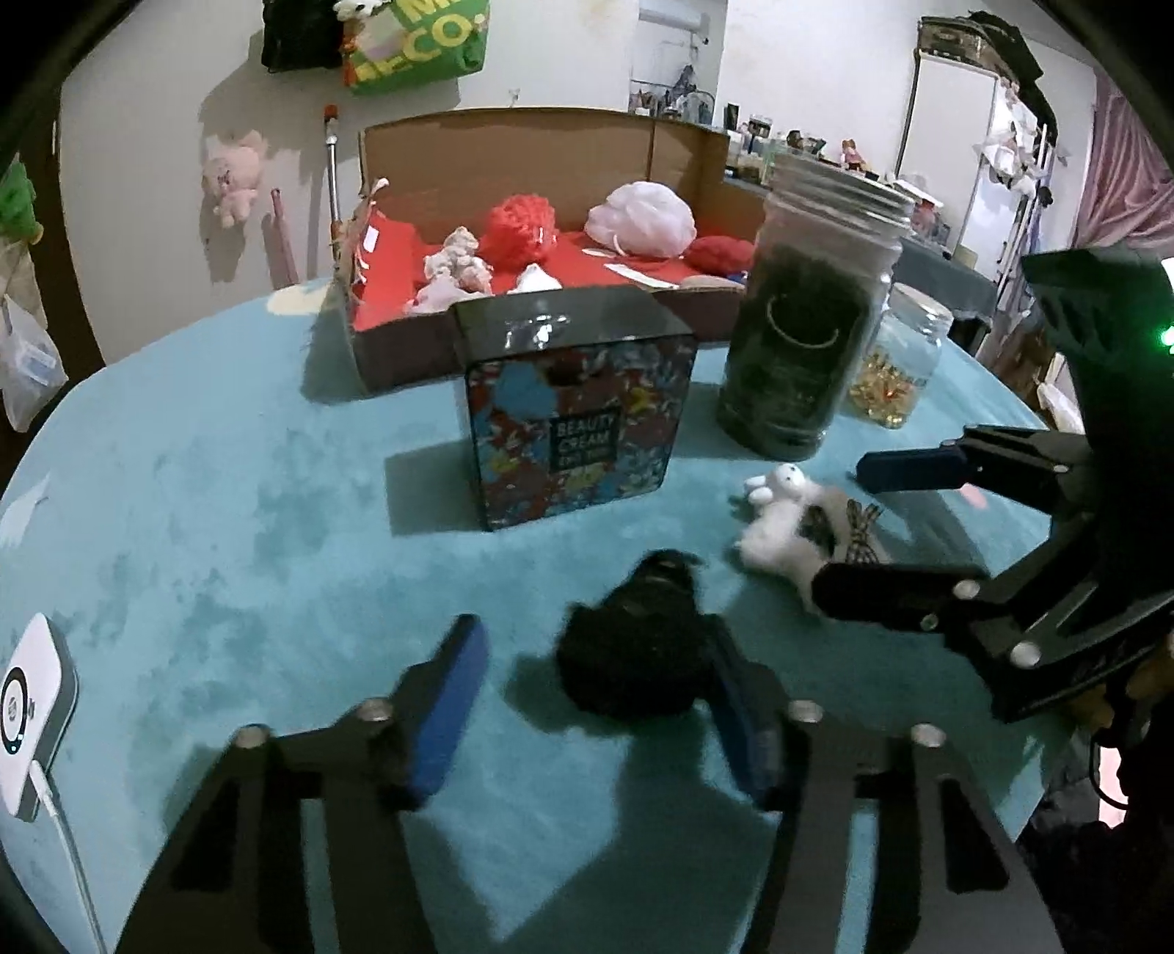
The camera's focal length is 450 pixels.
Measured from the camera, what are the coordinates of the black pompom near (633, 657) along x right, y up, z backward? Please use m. (0.010, -0.033, -0.098)
